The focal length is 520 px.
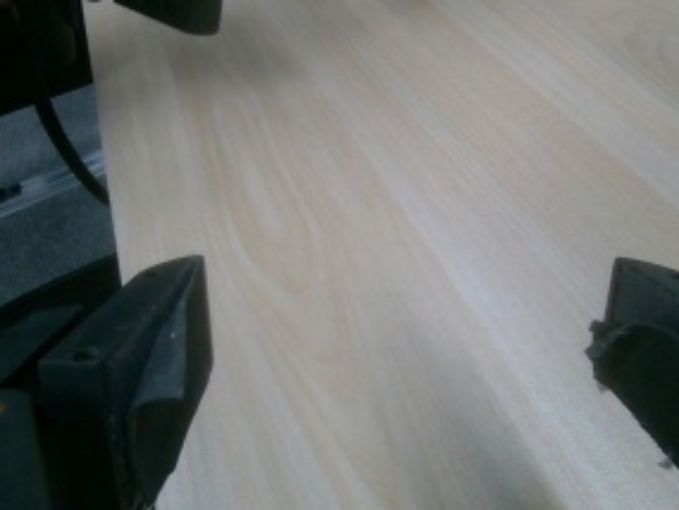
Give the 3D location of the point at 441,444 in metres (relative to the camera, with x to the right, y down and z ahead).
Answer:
(0.028, 0.052, 0.142)

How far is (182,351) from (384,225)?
0.123m

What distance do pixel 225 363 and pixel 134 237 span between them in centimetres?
7.7

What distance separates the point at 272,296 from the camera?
0.599 feet

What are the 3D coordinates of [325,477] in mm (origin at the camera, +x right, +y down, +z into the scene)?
(-4, 61, 142)

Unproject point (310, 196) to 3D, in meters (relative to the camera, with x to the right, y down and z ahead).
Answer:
(-0.011, -0.024, 0.209)

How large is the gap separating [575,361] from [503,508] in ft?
0.153

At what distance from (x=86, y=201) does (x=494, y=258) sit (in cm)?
121.8

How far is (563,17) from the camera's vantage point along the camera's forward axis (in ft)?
0.819

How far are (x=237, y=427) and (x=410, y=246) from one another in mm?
83

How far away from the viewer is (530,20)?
0.833 feet

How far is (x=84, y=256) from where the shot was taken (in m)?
1.106

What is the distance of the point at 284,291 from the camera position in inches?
7.21

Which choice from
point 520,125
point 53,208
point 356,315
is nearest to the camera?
point 356,315

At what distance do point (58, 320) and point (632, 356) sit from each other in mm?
351

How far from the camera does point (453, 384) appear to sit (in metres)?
0.151

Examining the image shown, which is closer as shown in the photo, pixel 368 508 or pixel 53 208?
pixel 368 508

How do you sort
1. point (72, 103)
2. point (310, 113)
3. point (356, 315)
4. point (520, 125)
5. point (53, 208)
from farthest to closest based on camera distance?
point (72, 103), point (53, 208), point (310, 113), point (520, 125), point (356, 315)

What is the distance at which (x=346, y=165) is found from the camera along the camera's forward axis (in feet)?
0.709

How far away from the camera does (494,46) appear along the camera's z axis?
9.69 inches

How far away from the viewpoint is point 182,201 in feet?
0.728

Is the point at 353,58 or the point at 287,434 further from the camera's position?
the point at 353,58

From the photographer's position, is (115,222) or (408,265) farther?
(115,222)
